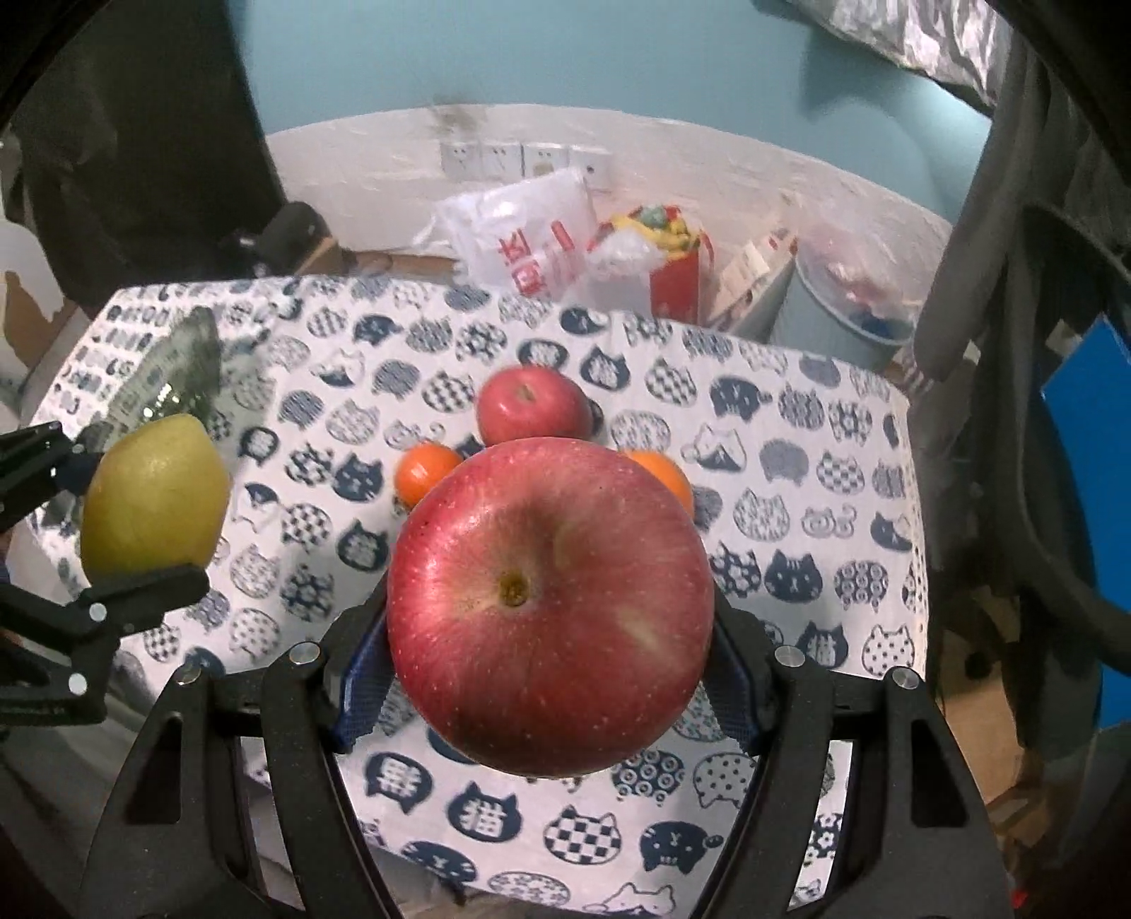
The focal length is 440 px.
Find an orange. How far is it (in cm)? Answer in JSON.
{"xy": [425, 464], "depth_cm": 25.1}
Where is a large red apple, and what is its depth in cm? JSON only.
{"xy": [551, 588], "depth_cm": 7.0}
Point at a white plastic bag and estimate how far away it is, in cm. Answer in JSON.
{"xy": [524, 237], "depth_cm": 67.1}
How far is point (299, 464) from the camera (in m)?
0.292
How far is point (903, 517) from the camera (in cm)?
23.6
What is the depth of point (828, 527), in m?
0.253
